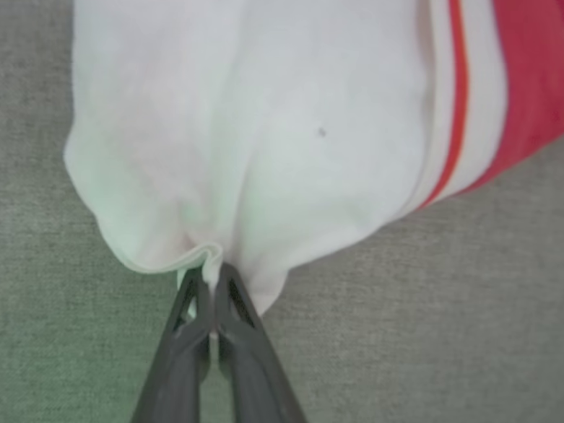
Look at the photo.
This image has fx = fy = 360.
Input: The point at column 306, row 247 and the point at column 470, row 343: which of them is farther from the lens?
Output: the point at column 470, row 343
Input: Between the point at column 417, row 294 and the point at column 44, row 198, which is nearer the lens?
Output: the point at column 44, row 198
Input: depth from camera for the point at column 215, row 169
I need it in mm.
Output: 94 mm
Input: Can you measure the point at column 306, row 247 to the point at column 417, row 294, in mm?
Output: 41 mm
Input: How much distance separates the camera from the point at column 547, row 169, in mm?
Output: 124 mm
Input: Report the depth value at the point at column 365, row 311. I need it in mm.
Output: 112 mm
